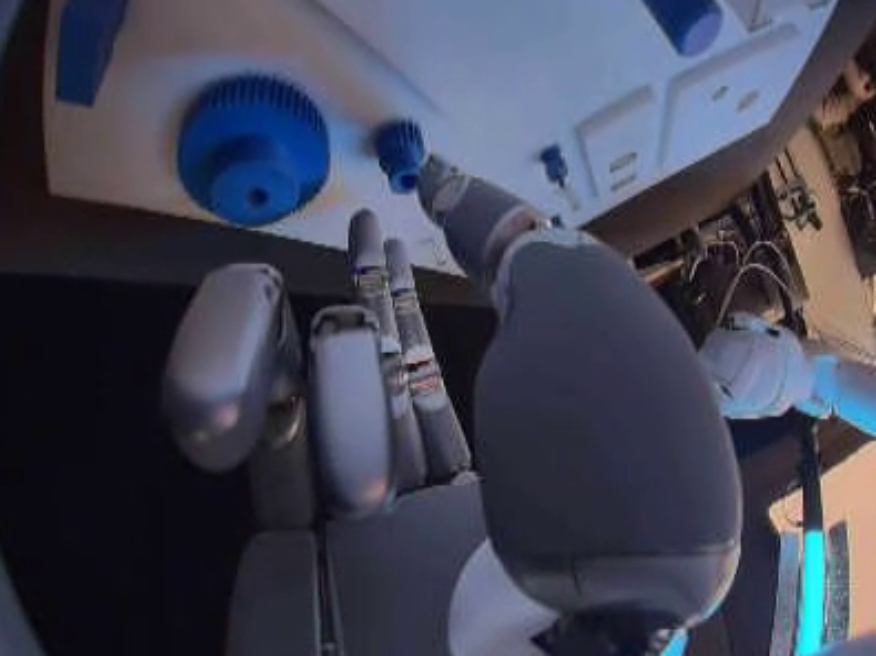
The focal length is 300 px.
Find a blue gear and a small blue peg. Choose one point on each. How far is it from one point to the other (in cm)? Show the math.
Blue gear: at (251, 147), depth: about 7.8 cm
Small blue peg: at (404, 147), depth: about 12.0 cm
Gap across the image: about 4.6 cm
Depth gap = 12.0 - 7.8 = 4.2 cm
Total distance = sqrt(gap across the image^2 + depth gap^2) = sqrt(4.6^2 + 4.2^2) = 6.2 cm
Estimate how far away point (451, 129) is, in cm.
13.5
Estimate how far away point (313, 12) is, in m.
0.07
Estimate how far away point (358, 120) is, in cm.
11.0
